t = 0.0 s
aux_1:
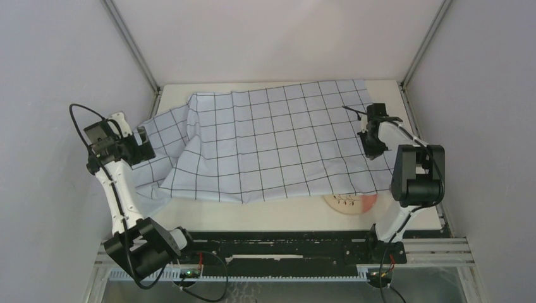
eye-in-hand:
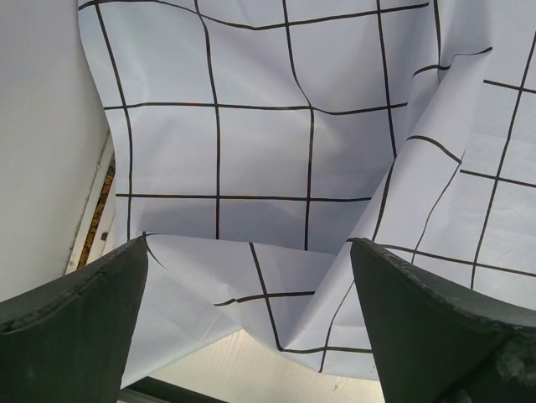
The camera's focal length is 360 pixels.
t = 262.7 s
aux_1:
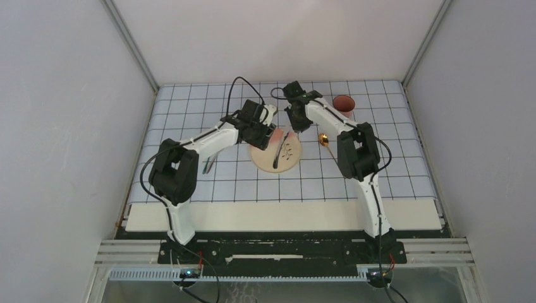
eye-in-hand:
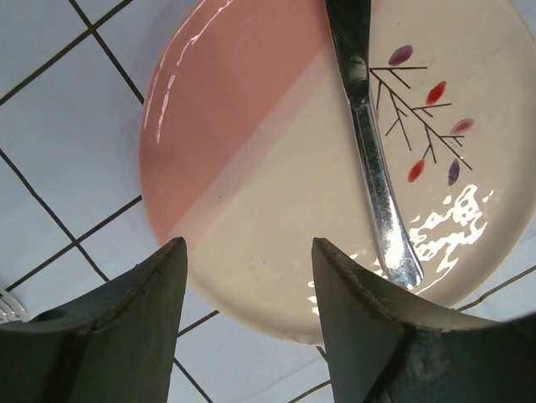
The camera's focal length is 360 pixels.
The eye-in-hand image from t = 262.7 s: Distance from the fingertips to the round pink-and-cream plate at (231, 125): 6.8 centimetres.
